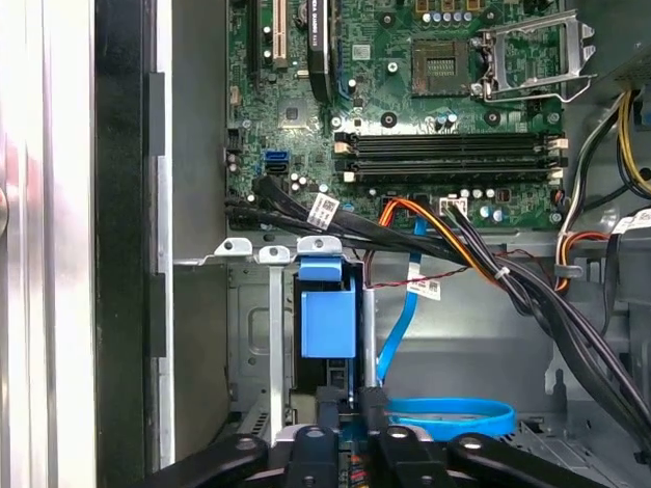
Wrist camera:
Can you tell how far the spot at pixel (286, 168) is from the camera? [centimetres]
Answer: approx. 30.1 cm
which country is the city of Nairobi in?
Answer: Nairobi is in Kenya.
Depth of the spot at pixel (70, 428) minus depth of the spot at pixel (254, 446)? [centimetres]
Answer: approx. 22.9 cm
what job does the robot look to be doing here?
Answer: working on computer parts, maybe assembly or disassembly
does the camera sit more than 20 cm from the spot at pixel (308, 476)
Answer: no
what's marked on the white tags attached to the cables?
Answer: They have printed black markings that look like square codes and small text.
From where the camera is, is the spot at pixel (363, 52) the more distant one compared to the spot at (328, 321)?
Answer: yes
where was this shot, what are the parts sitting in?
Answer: inside an open metal computer case
